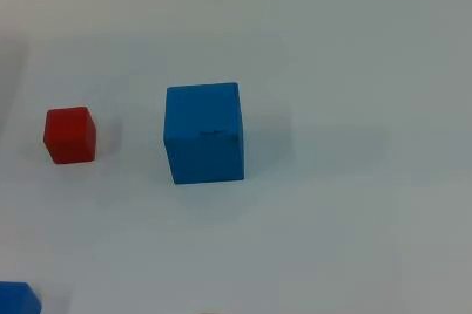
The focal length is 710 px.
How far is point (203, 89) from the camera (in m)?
0.49
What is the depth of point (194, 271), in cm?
45.5
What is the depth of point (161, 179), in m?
0.51
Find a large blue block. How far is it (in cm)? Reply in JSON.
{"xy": [203, 132], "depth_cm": 46.4}
